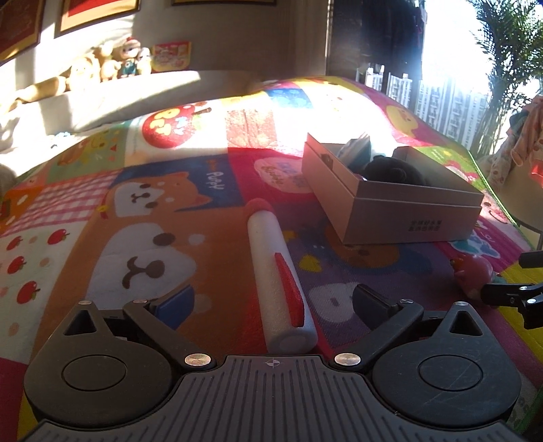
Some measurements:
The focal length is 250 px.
* **proximity winner the spot at (345,199) vs the spot at (146,304):** spot at (146,304)
* **proximity winner the spot at (293,126) vs the spot at (56,222):** spot at (56,222)
* **proximity winner the spot at (486,197) vs the spot at (188,23):** spot at (486,197)
* **3D dist the spot at (56,222) to the spot at (345,199) (mm):** 346
* **the spot at (77,266) depth from viewpoint (mm):** 183
* **Euclidean distance the spot at (188,23) to the spot at (293,126) (mm):** 1401
